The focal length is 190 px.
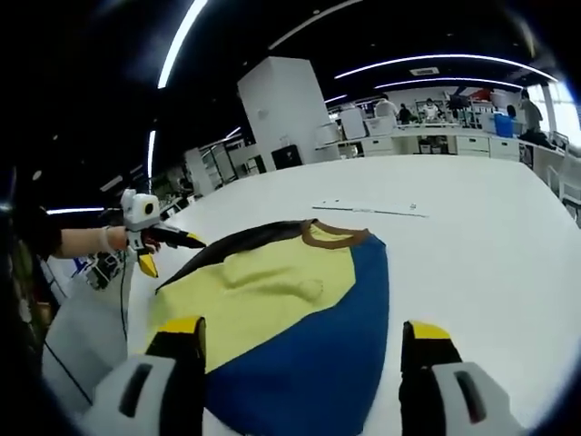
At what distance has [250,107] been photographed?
282.2cm

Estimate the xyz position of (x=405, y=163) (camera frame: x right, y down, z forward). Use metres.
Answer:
(0.420, -0.277, 0.655)

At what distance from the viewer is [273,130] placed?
280.3cm

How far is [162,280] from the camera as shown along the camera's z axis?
402 mm

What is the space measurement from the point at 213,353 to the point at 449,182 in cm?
61.6

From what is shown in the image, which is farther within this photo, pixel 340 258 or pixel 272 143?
pixel 272 143

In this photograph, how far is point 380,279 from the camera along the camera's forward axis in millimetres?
213

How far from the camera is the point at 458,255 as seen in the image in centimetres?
19.4

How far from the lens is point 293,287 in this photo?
0.25m

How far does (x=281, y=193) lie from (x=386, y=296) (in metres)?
0.61

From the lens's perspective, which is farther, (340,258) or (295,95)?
(295,95)

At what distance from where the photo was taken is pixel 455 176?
41.1 cm

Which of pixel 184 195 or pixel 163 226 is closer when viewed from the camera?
pixel 163 226

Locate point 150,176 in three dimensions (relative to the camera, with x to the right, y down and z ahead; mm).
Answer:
(-4489, -1641, 4225)

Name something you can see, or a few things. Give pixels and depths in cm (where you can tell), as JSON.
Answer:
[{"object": "pale strip", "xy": [368, 210], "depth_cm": 39.0}, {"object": "garment", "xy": [290, 309], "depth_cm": 21.9}, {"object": "table", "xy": [490, 245]}]

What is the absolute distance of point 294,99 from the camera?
252.9cm

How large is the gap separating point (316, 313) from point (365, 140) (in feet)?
7.49

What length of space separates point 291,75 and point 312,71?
0.58 meters
